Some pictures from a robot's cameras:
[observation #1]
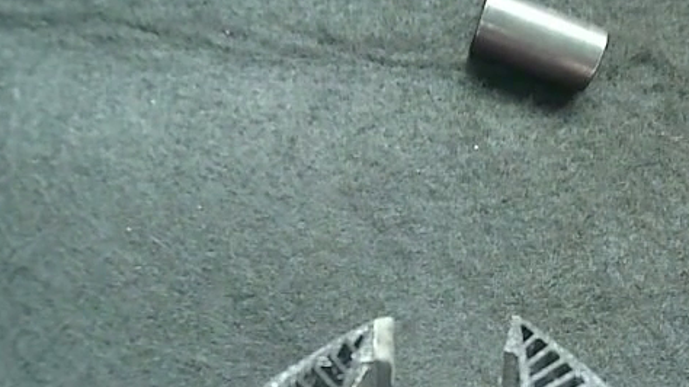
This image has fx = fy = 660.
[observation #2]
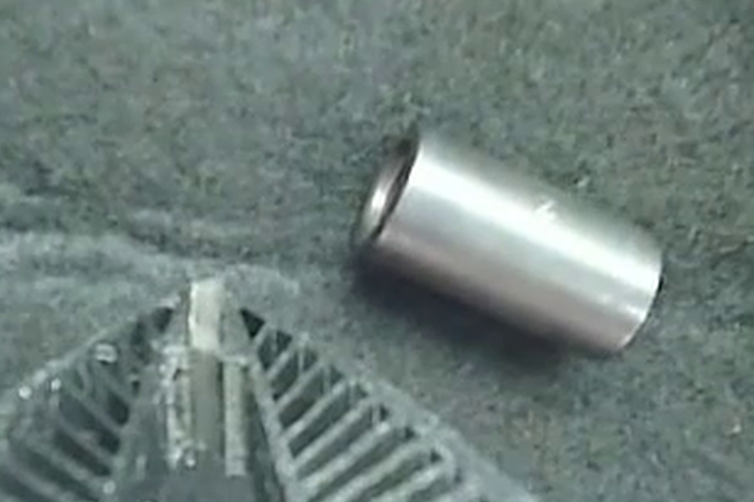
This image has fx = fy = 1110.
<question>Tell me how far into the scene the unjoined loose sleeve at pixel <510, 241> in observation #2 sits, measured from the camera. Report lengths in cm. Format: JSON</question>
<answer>{"answer_cm": 12.7}</answer>
